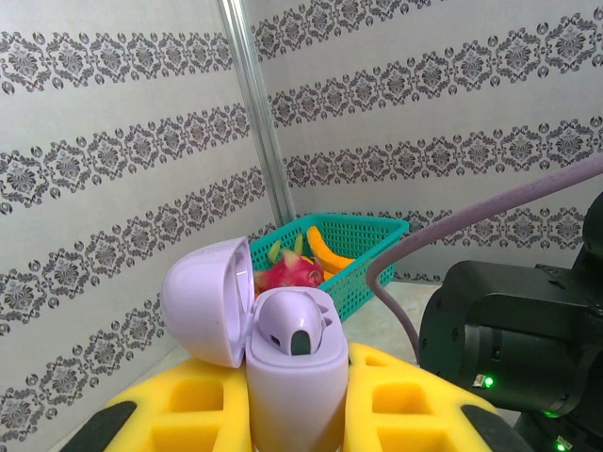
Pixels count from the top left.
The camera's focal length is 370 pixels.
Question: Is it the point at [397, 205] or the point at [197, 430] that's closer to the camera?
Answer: It looks like the point at [197, 430] is nearer.

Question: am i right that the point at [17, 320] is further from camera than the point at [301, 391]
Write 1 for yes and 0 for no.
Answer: 1

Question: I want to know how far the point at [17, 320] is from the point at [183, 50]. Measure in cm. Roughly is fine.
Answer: The distance is about 50cm.

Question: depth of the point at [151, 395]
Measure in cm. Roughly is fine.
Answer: Somewhere near 7cm.

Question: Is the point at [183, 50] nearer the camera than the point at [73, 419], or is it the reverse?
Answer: Looks like the point at [73, 419].

